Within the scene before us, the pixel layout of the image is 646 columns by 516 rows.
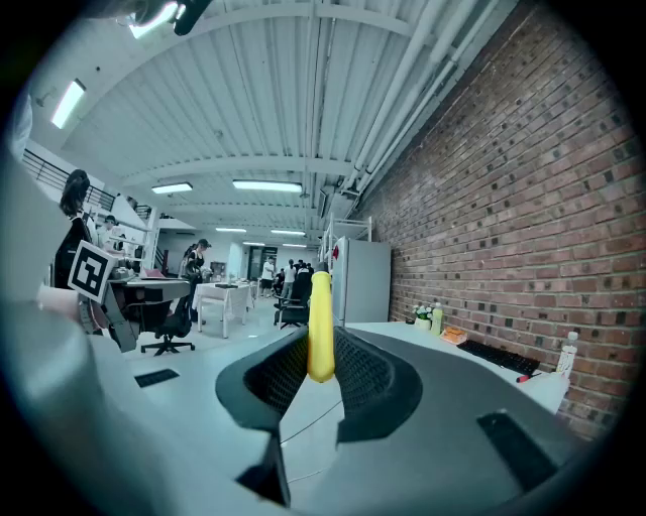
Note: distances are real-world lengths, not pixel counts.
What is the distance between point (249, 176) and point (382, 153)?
2424 millimetres

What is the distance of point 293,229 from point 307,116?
11.275 ft

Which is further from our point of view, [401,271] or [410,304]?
[401,271]

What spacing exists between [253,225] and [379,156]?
412.3 centimetres

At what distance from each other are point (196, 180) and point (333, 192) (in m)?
3.033

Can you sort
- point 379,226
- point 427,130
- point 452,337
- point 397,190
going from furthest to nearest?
point 379,226 > point 397,190 > point 427,130 > point 452,337

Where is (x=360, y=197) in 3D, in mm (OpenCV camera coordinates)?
(736, -1143, 2862)

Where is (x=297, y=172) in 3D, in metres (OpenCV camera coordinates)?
(-0.467, -1.461, 2.505)

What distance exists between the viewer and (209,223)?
4257 mm

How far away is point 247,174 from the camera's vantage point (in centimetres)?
255.0

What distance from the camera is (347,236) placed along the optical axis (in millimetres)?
2657

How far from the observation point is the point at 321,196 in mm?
2863

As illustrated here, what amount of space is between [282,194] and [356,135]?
83.92 inches

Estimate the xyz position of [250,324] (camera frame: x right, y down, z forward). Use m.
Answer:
(-1.425, 1.361, 2.678)

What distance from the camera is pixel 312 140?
5.859ft

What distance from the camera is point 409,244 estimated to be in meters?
1.344

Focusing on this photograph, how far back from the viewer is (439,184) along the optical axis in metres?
0.941

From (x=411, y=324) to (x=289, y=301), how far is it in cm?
200.7

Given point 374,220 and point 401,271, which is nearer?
point 401,271

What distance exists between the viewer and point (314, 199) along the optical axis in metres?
3.503

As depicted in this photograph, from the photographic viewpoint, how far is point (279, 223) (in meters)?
4.480

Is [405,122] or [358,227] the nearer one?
[405,122]

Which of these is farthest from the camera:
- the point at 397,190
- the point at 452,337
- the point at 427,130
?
the point at 397,190
